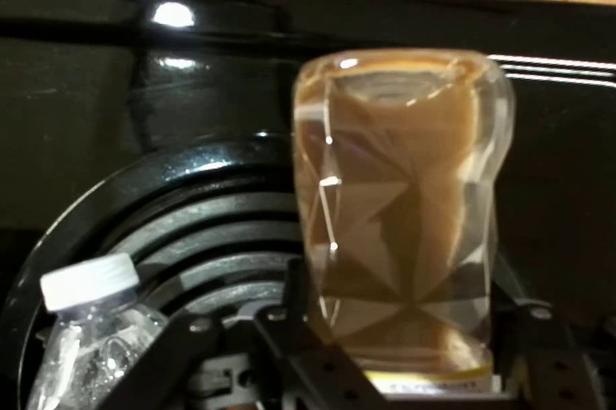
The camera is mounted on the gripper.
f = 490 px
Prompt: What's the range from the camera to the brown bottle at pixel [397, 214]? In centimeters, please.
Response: I'd say 14.2 cm.

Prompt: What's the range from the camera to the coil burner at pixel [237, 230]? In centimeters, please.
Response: I'd say 19.9 cm.

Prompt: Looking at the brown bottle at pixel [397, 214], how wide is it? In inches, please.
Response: 2.3 in, roughly.

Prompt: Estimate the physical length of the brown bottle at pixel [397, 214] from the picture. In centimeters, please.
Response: Somewhere around 9.6 cm.

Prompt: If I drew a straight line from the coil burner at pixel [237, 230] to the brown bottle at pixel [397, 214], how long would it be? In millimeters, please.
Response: Roughly 77 mm in a straight line.

